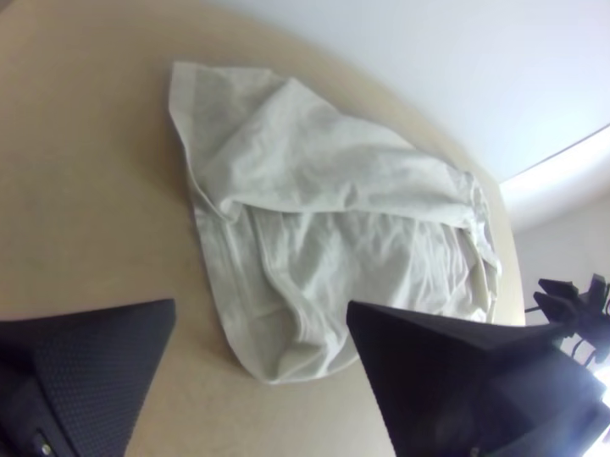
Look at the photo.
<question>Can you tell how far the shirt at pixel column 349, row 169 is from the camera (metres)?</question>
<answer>0.287 m.</answer>
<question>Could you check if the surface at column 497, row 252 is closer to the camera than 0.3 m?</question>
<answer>Nope.</answer>
